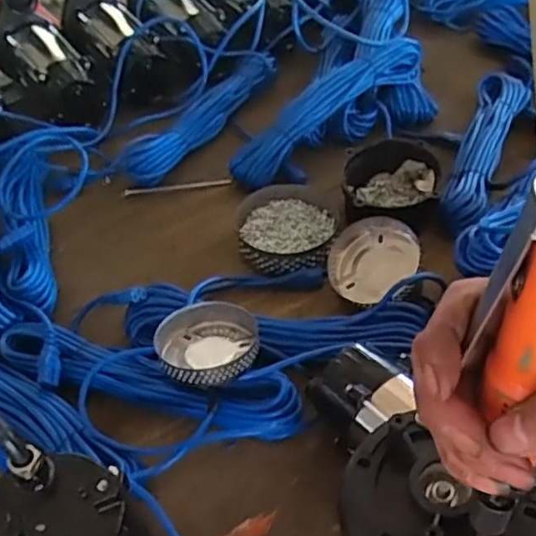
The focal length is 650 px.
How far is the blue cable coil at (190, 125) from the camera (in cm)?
100.0
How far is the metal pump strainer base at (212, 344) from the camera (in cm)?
68.5
